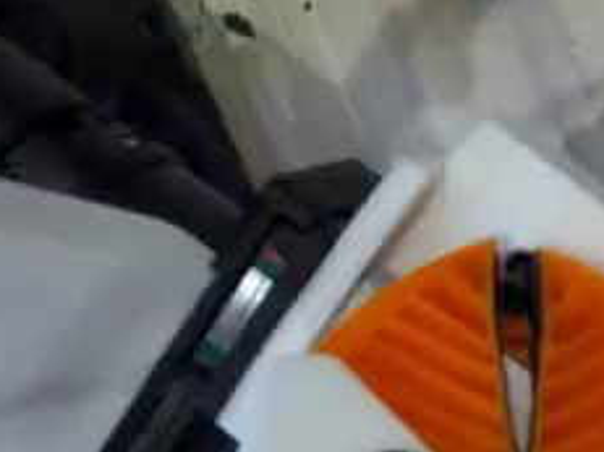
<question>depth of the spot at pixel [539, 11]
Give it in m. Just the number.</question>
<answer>0.358</answer>
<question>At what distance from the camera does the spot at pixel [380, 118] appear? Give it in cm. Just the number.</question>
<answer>39.2</answer>
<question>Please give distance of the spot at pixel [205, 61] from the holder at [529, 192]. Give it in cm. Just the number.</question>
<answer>25.4</answer>
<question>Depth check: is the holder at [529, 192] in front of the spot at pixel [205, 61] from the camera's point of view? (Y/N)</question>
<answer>Y.</answer>
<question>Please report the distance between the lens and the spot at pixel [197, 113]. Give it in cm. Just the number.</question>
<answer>41.3</answer>
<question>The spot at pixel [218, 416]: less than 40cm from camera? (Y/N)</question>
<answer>Y.</answer>
